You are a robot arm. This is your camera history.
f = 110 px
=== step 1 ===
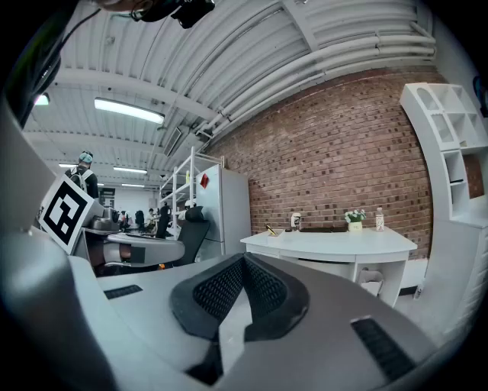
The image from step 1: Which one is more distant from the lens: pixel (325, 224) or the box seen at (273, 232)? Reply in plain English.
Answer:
Looks like pixel (325, 224).
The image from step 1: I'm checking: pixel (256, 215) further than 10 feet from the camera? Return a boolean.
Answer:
False
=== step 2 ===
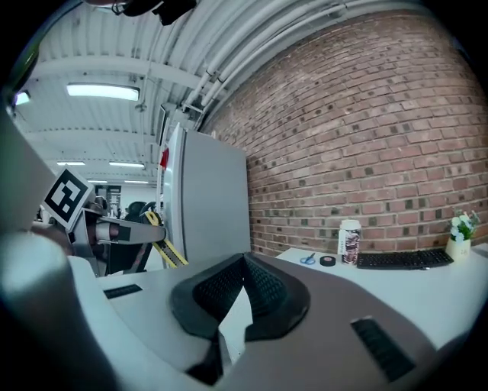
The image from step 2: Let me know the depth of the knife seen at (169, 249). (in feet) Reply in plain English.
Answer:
0.6 feet, roughly.
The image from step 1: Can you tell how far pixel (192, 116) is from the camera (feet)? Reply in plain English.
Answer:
I'd estimate 6.4 feet.
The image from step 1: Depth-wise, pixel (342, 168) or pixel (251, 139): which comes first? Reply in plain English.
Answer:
pixel (342, 168)
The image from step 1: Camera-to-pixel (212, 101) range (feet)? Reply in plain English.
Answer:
5.5 feet, roughly.
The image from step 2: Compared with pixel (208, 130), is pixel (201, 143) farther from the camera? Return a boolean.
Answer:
False
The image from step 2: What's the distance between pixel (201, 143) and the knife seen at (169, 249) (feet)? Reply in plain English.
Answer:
That's roughly 2.1 feet.
